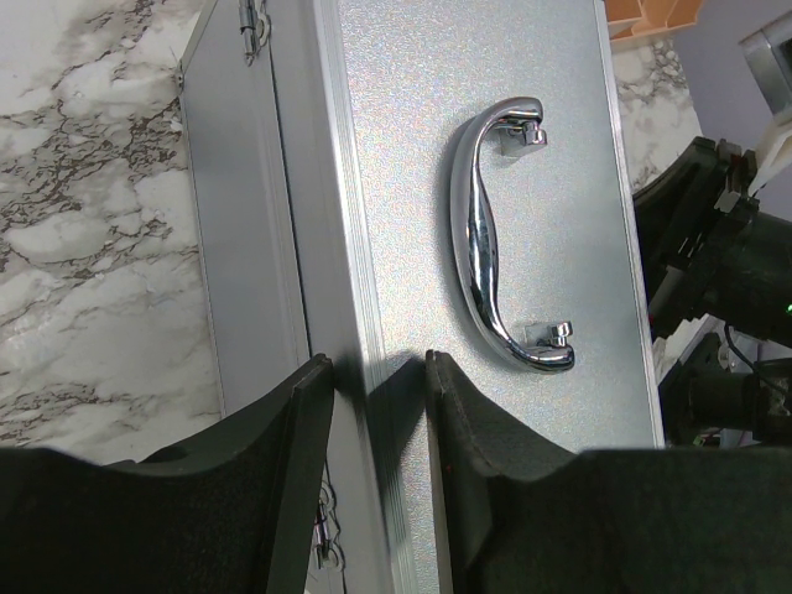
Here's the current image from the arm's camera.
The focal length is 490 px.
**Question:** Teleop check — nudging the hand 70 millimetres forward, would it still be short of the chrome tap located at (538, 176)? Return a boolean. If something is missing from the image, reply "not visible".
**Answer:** not visible

